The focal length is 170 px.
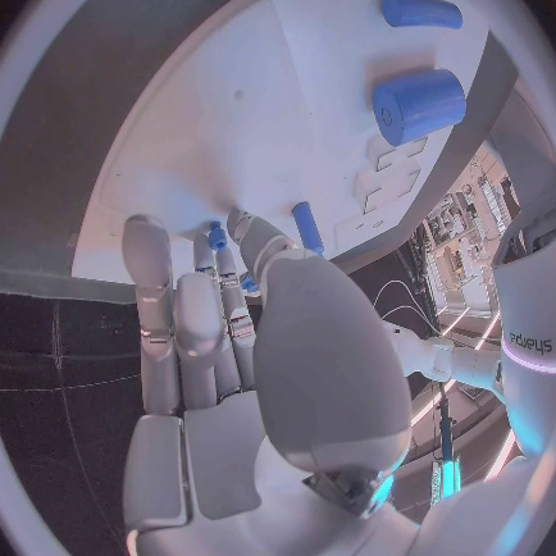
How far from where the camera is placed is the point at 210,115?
0.221 feet

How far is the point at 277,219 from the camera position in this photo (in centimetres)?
17.3

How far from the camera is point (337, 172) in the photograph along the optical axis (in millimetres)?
138

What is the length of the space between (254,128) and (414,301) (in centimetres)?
90.6

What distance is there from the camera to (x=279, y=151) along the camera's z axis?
4.05 inches

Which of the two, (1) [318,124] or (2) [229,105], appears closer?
(2) [229,105]

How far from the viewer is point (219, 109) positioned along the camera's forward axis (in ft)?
0.219

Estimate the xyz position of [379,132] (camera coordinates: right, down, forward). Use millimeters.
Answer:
(81, -93, 105)

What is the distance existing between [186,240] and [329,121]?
13.7 centimetres

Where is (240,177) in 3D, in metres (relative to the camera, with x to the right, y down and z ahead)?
(-0.026, -0.056, 0.110)

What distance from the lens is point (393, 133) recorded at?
7.9 centimetres

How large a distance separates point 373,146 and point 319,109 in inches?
2.56

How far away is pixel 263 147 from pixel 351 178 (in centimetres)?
9.9

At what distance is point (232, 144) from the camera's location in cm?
8.6

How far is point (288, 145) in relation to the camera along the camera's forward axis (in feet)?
0.330

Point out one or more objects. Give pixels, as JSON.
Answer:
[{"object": "large cylinder", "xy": [418, 104]}]

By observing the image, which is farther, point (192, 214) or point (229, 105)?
point (192, 214)

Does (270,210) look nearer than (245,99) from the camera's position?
No
